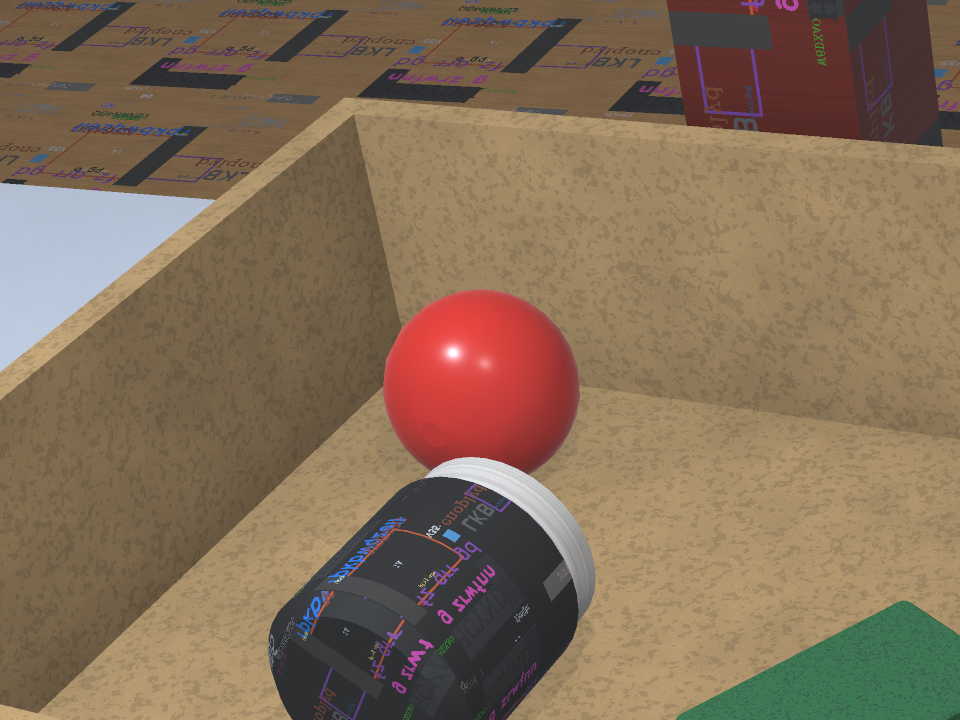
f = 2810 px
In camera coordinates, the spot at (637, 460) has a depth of 43.1 inches.
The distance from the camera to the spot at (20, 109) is 133.8 inches.
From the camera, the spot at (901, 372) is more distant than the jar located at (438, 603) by 6.3 inches.
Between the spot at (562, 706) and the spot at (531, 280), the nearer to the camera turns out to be the spot at (562, 706).
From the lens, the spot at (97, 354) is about 40.3 inches away.
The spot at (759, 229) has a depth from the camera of 41.9 inches.
